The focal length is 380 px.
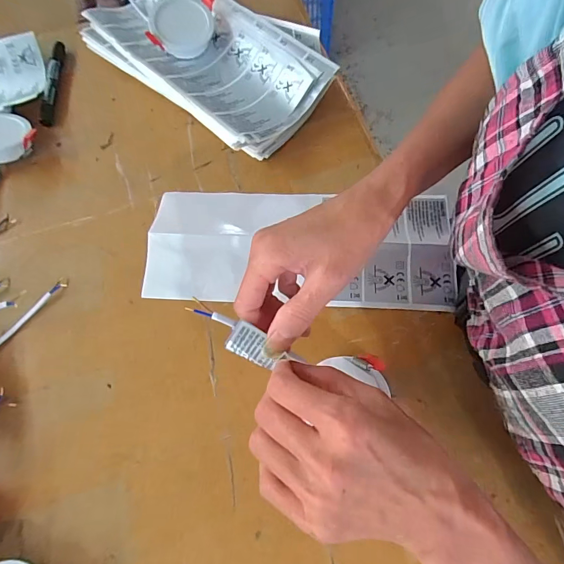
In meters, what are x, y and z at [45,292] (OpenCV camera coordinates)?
(-0.232, 0.010, 0.368)

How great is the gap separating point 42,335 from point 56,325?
0.048ft

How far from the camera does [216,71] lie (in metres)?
0.444

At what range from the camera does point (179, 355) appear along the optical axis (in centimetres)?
34.0

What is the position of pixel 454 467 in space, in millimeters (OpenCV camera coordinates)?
(92, 99, 201)

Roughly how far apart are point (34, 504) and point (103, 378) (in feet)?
0.343

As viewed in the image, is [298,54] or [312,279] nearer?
[312,279]

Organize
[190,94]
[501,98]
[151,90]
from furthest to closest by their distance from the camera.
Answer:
[151,90], [190,94], [501,98]

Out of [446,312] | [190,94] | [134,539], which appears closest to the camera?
[134,539]

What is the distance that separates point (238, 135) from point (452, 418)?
32.7 centimetres

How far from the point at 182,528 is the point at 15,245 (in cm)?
32.3

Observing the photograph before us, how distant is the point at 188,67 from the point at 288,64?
0.123 metres

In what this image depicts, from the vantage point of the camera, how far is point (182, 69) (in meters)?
0.448

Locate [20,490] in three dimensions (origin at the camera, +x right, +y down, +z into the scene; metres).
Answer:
(-0.211, 0.169, 0.304)

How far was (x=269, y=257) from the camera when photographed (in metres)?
0.227

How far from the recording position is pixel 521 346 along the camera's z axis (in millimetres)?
200

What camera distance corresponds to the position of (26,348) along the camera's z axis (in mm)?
346

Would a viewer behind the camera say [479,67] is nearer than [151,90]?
Yes

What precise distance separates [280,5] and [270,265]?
50.1cm

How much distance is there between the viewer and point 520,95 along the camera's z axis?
19.4 cm

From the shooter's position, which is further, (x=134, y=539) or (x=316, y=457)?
(x=134, y=539)

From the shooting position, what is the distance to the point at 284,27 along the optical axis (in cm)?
43.4

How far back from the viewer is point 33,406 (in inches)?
12.93
